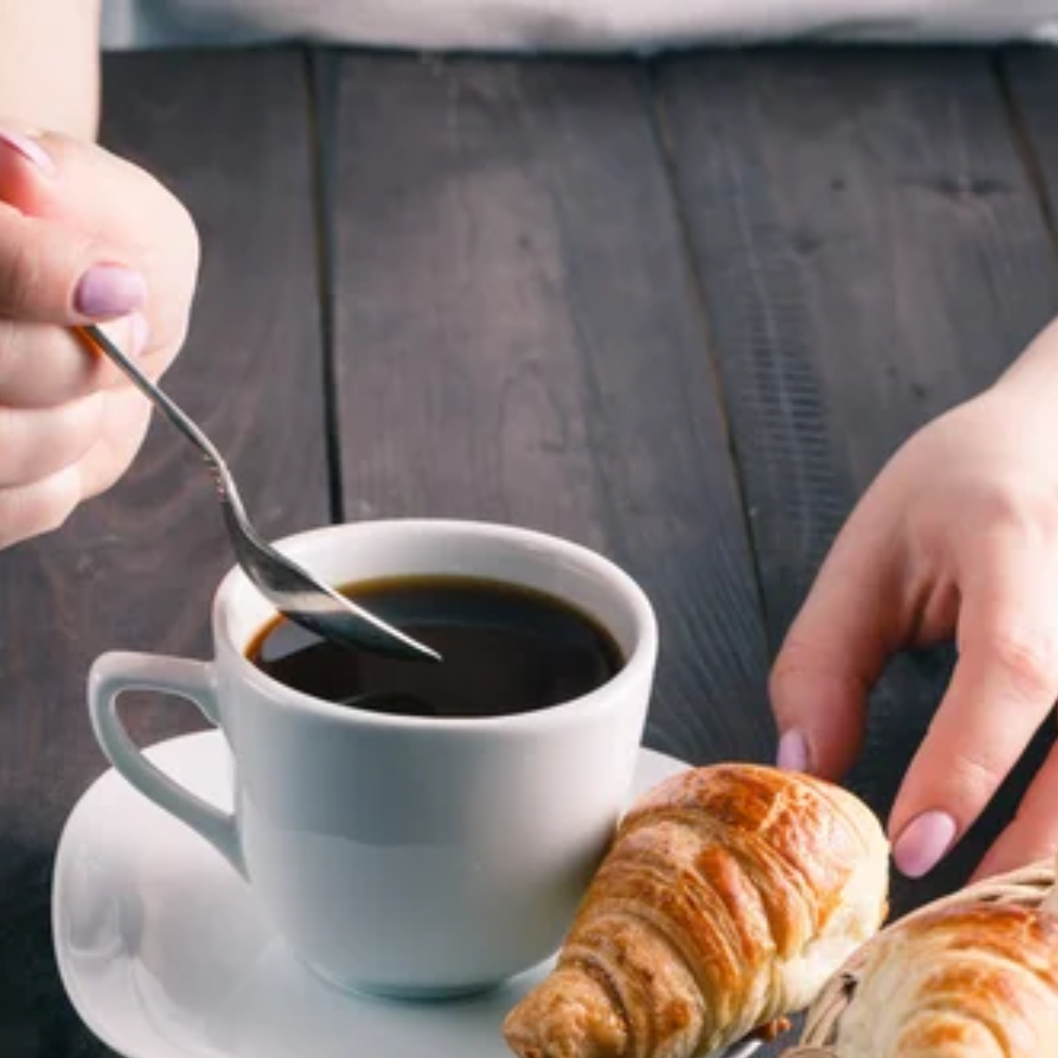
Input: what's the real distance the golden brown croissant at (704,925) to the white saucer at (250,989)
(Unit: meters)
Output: 0.101 meters
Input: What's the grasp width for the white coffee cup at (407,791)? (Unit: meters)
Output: 0.091 meters
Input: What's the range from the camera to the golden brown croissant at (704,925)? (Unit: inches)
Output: 29.2 inches
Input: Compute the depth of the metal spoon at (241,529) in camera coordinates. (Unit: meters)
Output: 0.785 meters
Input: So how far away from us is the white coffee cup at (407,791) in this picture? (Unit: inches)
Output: 29.4 inches
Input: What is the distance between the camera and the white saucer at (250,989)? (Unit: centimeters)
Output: 78.5 centimeters
